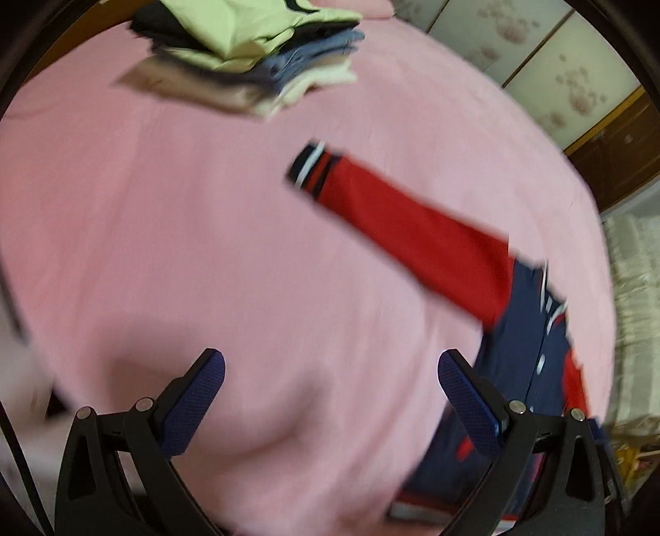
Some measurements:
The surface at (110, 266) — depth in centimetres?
Estimated at 13.9cm.
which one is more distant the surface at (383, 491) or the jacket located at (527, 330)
That's the jacket located at (527, 330).
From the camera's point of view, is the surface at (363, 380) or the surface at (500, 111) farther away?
The surface at (500, 111), I'd say.
